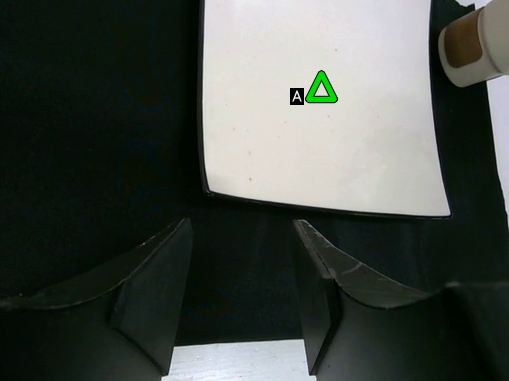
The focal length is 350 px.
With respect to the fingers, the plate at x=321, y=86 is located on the right.
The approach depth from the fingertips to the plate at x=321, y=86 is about 12 cm.
